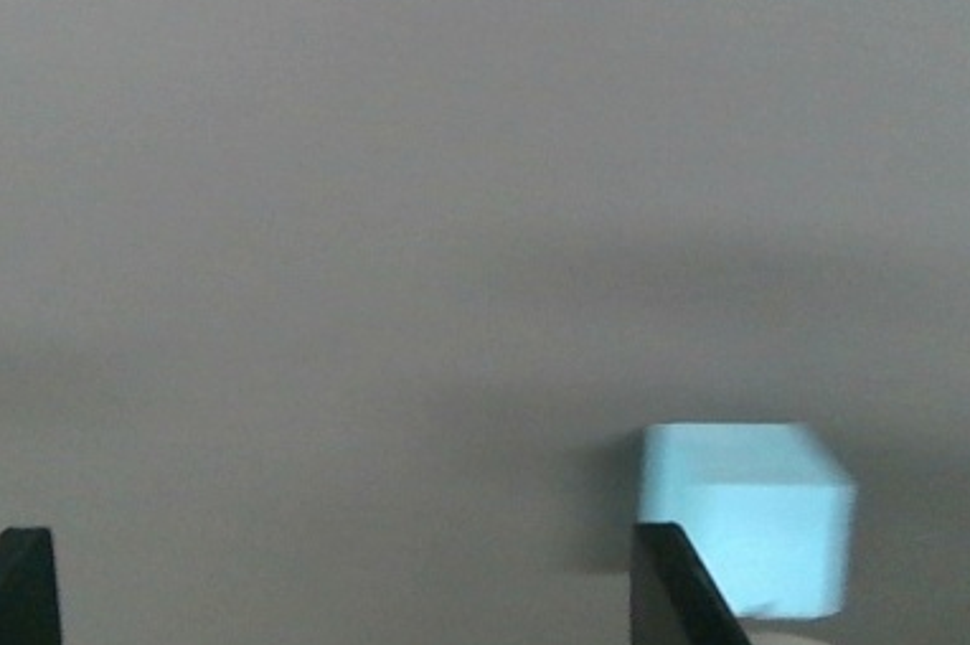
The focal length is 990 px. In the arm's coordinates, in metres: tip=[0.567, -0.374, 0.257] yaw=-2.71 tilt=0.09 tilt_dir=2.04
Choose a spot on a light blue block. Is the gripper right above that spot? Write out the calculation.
Light blue block: at (760, 496)
Where the gripper would land: (383, 252)
Error right in the image ≈ 0.148 m
Error up in the image ≈ -0.088 m
Image right, in the arm's axes = (cos(yaw), sin(yaw)) = (cos(-2.71), sin(-2.71)) = (-0.908, -0.418)
Image up, in the arm's axes = (-sin(yaw), cos(yaw)) = (0.418, -0.908)
Move = error right × image right + error up × image up = 0.148 × (-0.908, -0.418) + (-0.088) × (0.418, -0.908) = (-0.171, 0.018) m
New position = tip + move = (0.567, -0.374) + (-0.171, 0.018) = (0.396, -0.356) m
Distance to move = √((-0.171)² + 0.018²) = 0.172 m
Lined up (within 0.02 m)? 0.172 ≥ 0.02, so no
